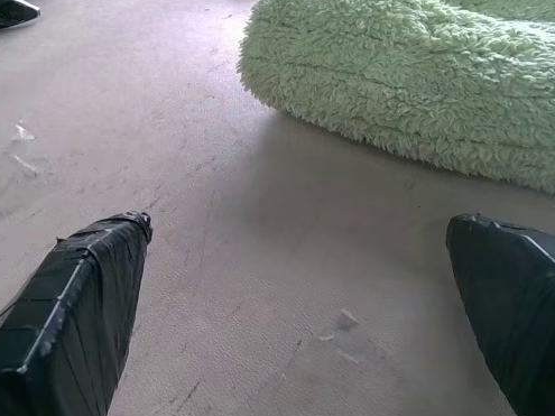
depth of the towel at pixel (x=438, y=56)
I need it in centimetres. Roughly is fine. Don't use digits.
Eleven centimetres
depth of point (x=355, y=290)
I need it in centimetres. Roughly is fine. Don't use digits.
Eleven centimetres
depth of point (x=239, y=269)
I need it in centimetres. Roughly is fine. Don't use digits.
Twelve centimetres
depth of point (x=332, y=324)
I need it in centimetres. Roughly is fine. Don't use digits.
Ten centimetres
depth of point (x=460, y=196)
I need it in centimetres. Roughly is fine. Don't use digits.
Twelve centimetres
depth of point (x=218, y=398)
I need it in centimetres. Roughly is fine. Don't use digits.
Ten centimetres
Give the depth of point (x=345, y=292) relative to the camera. I need it in centimetres. Roughly is fine. Don't use digits.
Eleven centimetres
